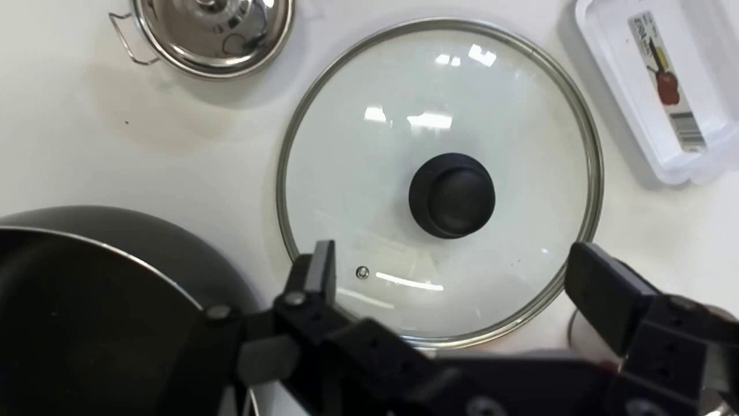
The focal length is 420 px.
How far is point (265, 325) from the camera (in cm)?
11.2
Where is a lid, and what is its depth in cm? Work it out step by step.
Location: (357, 184)
Endpoints: (359, 315), (524, 40)
Span in the image = sqrt((524 - 359)^2 + (315 - 40)^2) = 321 px
True span ≈ 24.9 cm
Depth = focal length * true span / span in the image = 420 * 24.9 / 321 = 32.6 cm
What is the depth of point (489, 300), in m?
0.35
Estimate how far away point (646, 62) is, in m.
0.32
